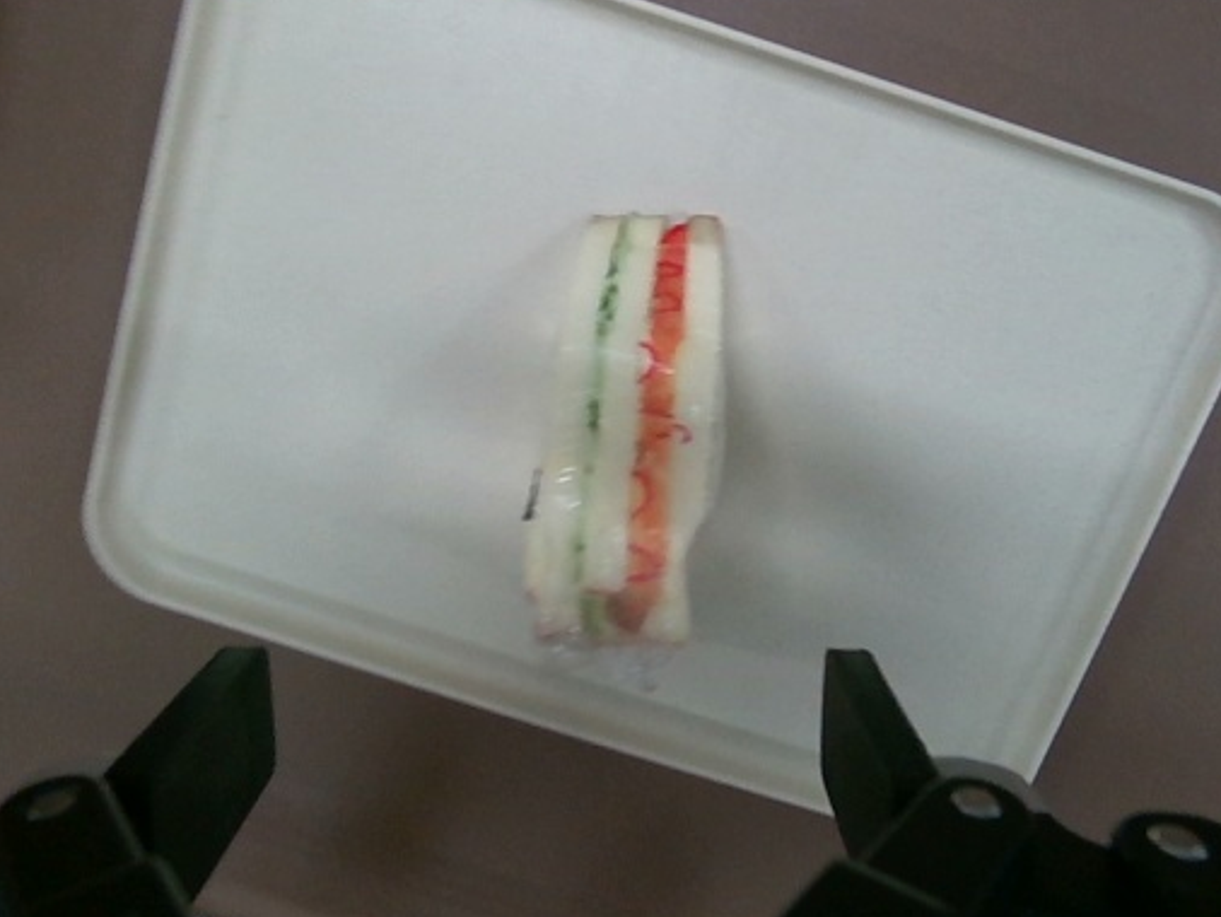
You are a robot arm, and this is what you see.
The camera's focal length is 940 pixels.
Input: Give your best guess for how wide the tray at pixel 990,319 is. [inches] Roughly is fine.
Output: Around 11 in across.
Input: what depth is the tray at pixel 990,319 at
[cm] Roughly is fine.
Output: That's 33 cm.
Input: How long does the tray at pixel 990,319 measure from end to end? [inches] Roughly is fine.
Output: 15 in, roughly.
